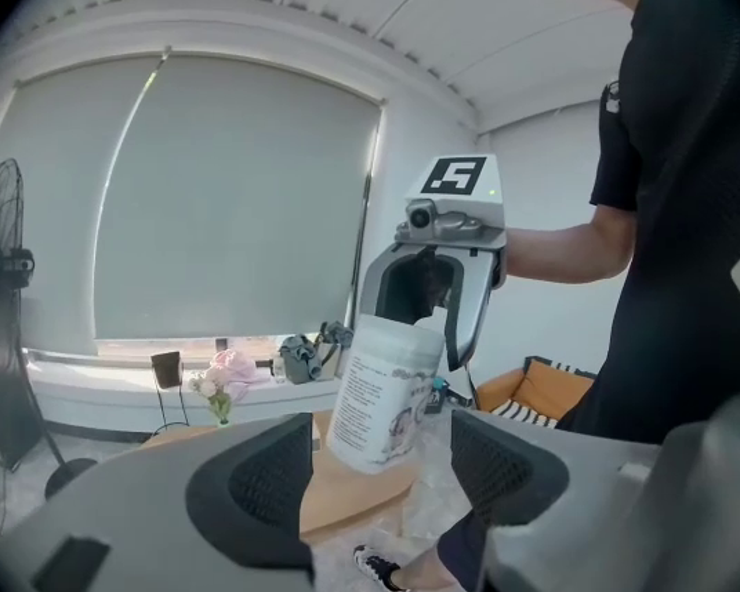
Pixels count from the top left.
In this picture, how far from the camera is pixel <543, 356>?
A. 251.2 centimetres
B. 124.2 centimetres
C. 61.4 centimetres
B.
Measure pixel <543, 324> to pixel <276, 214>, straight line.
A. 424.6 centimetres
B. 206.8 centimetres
B.
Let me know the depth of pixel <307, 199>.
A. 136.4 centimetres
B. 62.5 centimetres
A.
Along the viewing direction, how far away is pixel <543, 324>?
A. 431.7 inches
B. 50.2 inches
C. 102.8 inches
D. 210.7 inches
B.
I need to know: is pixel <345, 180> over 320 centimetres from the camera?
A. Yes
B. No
B.
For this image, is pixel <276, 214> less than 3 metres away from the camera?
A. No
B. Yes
B.
